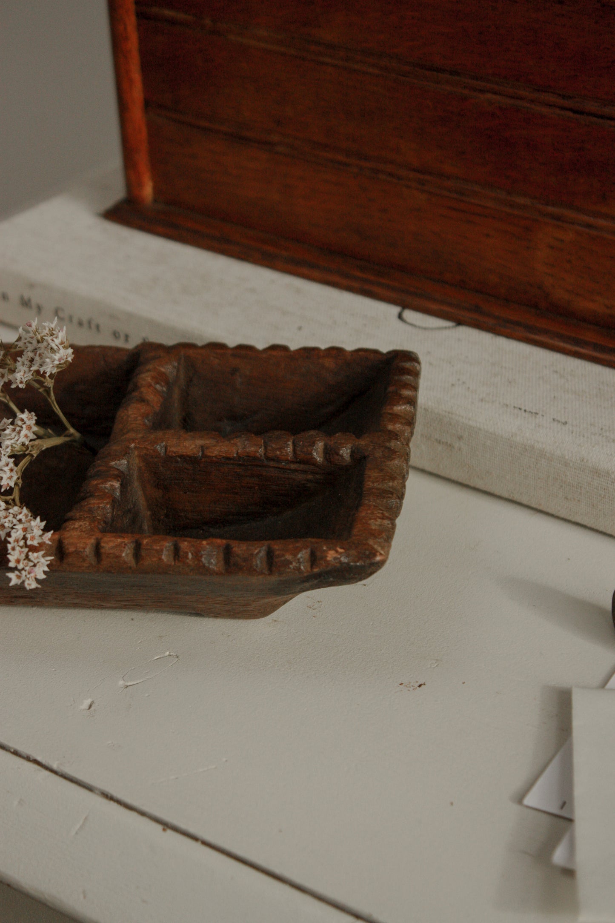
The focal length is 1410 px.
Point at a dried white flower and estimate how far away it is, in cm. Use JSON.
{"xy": [40, 353], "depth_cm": 49.7}
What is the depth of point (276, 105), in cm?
63.7
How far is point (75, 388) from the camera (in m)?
0.555
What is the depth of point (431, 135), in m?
0.603
